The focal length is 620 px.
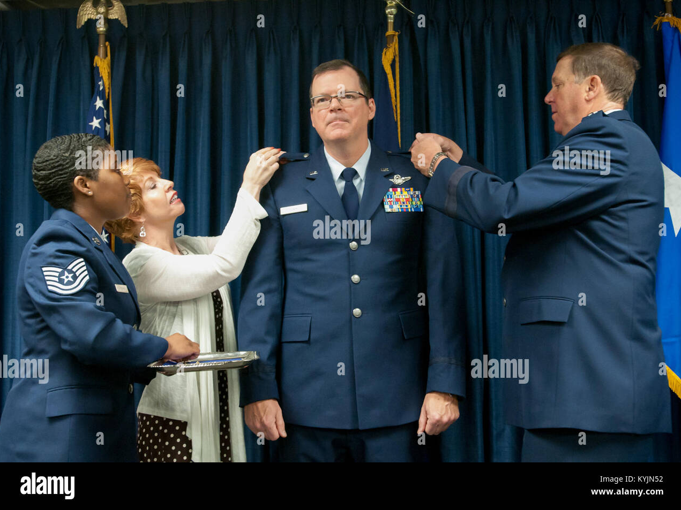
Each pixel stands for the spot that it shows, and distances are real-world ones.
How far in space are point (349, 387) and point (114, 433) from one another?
0.75 m

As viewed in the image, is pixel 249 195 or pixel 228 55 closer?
pixel 249 195

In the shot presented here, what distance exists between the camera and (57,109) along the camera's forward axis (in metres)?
3.09

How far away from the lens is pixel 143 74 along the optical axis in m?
3.03

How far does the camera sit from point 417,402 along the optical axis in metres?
2.12

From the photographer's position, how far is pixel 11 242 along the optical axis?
3054 millimetres

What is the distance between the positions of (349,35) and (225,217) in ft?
3.52

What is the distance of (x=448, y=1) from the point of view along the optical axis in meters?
2.99

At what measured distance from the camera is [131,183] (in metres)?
2.26

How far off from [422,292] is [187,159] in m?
1.41

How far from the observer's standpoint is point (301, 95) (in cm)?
302

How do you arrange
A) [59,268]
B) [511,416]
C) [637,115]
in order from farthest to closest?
[637,115]
[511,416]
[59,268]

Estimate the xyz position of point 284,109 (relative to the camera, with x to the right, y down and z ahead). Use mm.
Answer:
(-272, -711, 3018)

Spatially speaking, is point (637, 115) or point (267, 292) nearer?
point (267, 292)

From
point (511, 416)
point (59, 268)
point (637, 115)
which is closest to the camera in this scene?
point (59, 268)

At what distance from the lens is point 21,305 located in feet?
5.48

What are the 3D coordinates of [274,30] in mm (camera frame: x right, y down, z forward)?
(-321, -1094, 3016)

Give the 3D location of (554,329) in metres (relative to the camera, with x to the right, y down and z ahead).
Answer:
(0.64, 0.22, 1.85)

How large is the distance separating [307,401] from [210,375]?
363mm

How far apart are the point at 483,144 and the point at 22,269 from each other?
83.0 inches

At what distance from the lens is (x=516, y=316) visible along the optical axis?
1949 millimetres

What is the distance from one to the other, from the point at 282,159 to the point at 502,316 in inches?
49.3

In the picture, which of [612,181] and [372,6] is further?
[372,6]
